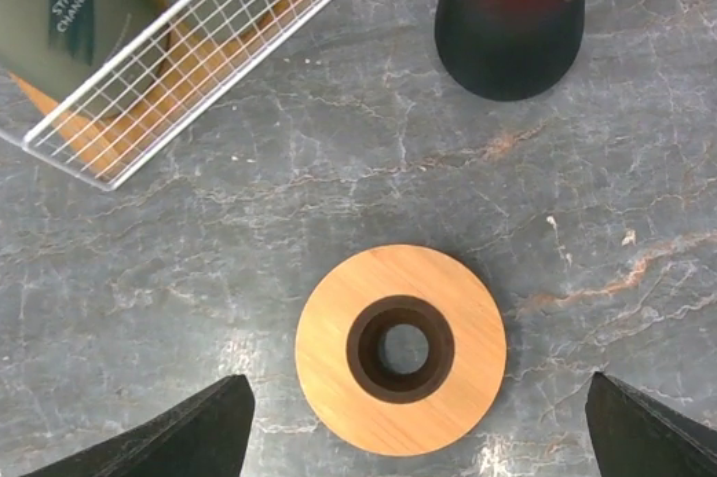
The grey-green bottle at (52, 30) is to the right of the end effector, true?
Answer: No
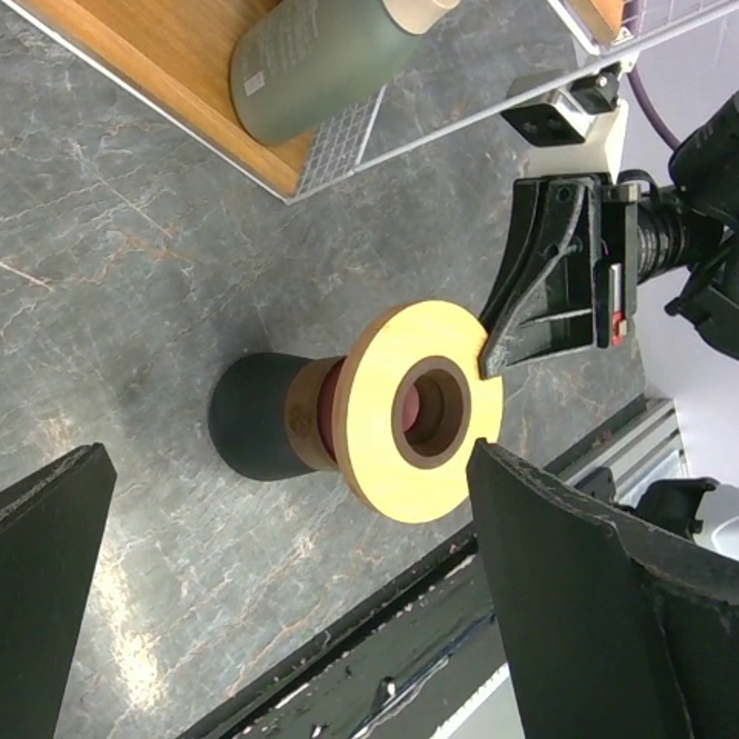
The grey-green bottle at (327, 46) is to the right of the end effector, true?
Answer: Yes
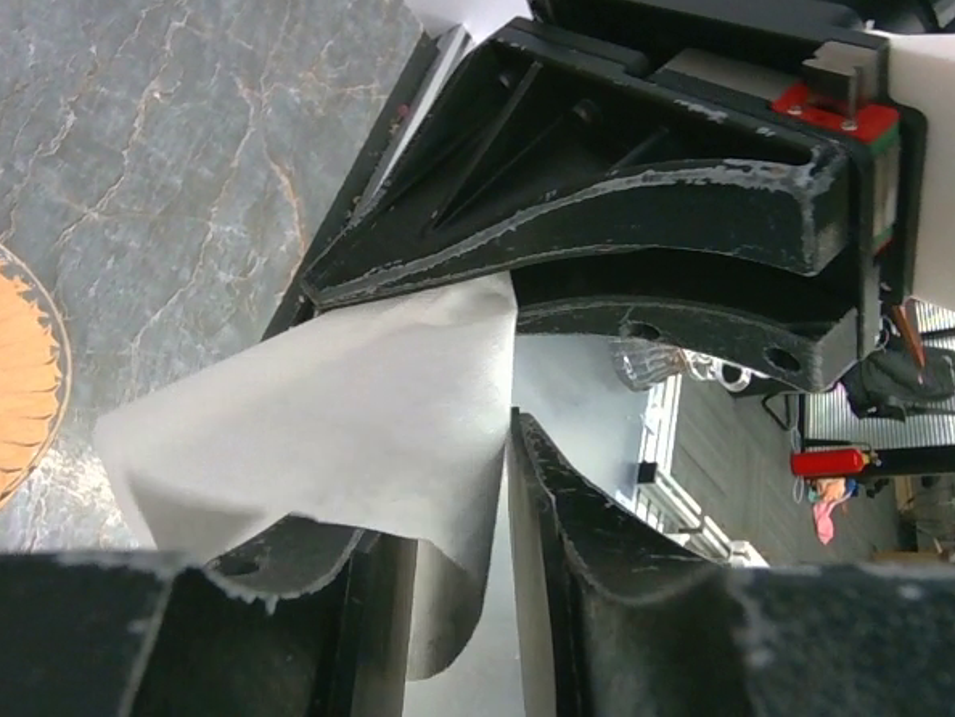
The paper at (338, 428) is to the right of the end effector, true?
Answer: No
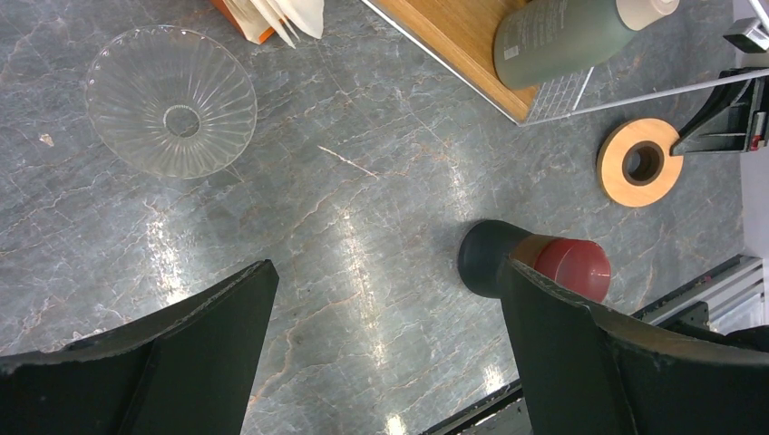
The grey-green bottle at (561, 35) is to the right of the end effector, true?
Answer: Yes
